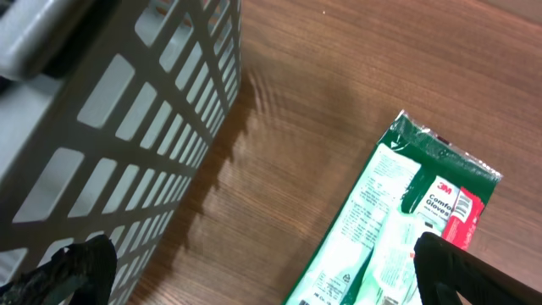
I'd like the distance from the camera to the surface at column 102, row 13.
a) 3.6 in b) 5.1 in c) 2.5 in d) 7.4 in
a) 3.6 in
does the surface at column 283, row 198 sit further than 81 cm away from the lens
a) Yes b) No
b) No
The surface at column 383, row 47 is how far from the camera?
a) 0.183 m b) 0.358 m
b) 0.358 m
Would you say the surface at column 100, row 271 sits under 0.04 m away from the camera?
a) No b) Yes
a) No
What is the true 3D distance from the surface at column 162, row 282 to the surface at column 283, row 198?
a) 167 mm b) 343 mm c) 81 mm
a) 167 mm
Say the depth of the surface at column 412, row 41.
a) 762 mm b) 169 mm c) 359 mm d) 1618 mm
c) 359 mm
